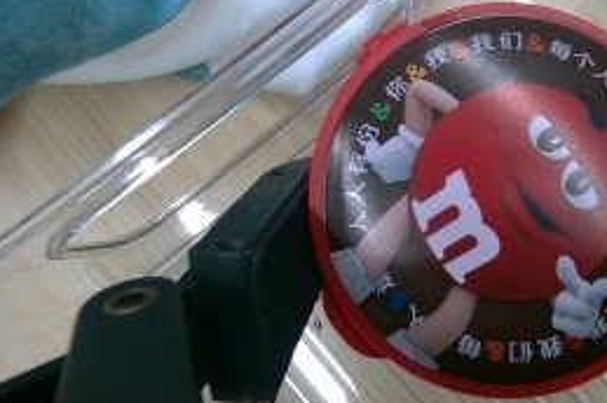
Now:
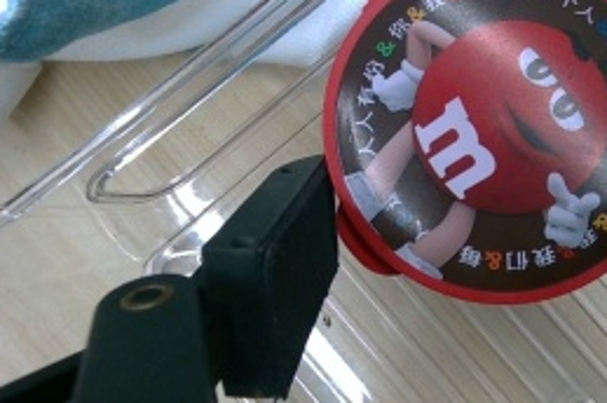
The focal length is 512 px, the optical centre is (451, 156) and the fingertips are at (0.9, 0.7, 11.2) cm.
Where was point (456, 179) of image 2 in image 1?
[455, 261]
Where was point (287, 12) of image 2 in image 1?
[282, 52]
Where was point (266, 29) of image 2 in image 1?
[261, 68]
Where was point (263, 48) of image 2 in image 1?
[260, 85]
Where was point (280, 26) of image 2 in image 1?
[276, 65]
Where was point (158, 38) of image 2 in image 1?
[139, 61]
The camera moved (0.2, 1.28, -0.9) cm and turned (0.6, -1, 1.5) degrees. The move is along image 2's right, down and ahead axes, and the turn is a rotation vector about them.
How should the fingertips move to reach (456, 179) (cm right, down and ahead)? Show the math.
In image 1: (455, 261)
Lens distortion: small
Without the rotation = (455, 261) rotated by (-0.6, 1, -1.5) degrees = (467, 266)
Shift in y = 266 - 179 = 87 px
Pixels from centre = 266 - 156 = 110 px
Depth = (focal length * move down - pixels from centre * move ahead) / shift = (512 * 1.28 - 110 * (-0.9)) / 87 = (655.36 - (-99)) / 87 = 754.36 / 87 = 8.7 cm
Right of the camera = (x - centre x) * depth / focal length = (456 - 451) * 8.7 / 512 = 0.1 cm
Down from the camera = (y - centre y) * depth / focal length = (179 - 156) * 8.7 / 512 = 0.4 cm
From the fingertips = (right, down, depth) - fingertips = (0.1, 0.4, 8.7) - (0.9, 0.7, 11.2) = (-0.8, -0.3, -2.5) cm
Between the fingers? maybe
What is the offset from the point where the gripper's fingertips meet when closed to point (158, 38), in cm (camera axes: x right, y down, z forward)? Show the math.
In image 1: (139, 61)
Lens distortion: small
Without the rotation = (139, 61) rotated by (-0.6, 1, -1.5) degrees = (149, 75)
Shift in y = 75 - 38 = 37 px
Pixels from centre = 75 - 156 = -81 px
Depth = (focal length * move down - pixels from centre * move ahead) / shift = (512 * 1.28 - (-81) * (-0.9)) / 37 = (655.36 - 72.9) / 37 = 582.46 / 37 = 15.7 cm
Right of the camera = (x - centre x) * depth / focal length = (158 - 451) * 15.7 / 512 = -9.0 cm
Down from the camera = (y - centre y) * depth / focal length = (38 - 156) * 15.7 / 512 = -3.6 cm
From the fingertips = (right, down, depth) - fingertips = (-9.0, -3.6, 15.7) - (0.9, 0.7, 11.2) = (-9.9, -4.3, 4.5) cm
Between the fingers? no
